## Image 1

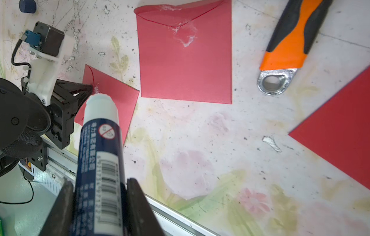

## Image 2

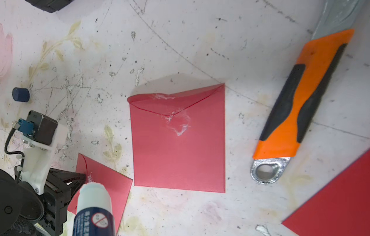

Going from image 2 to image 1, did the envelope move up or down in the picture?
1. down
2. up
2. up

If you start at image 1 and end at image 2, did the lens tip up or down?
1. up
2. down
1. up

